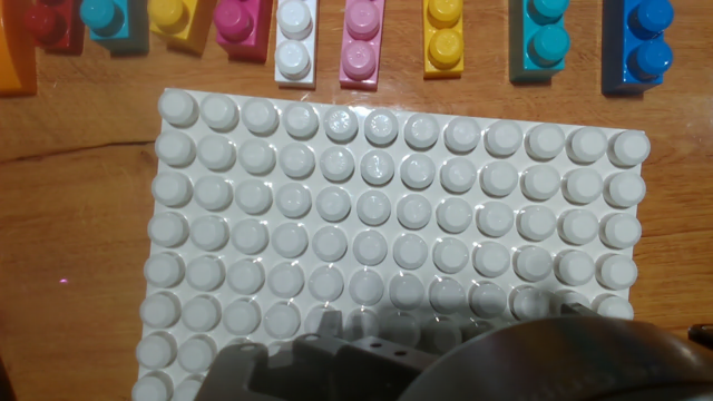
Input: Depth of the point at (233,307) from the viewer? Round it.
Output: 39cm
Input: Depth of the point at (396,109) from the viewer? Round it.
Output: 42cm
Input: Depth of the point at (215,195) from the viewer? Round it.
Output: 39cm
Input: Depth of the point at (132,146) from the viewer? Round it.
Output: 43cm
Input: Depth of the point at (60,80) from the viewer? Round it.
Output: 43cm
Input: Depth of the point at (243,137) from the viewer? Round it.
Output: 40cm
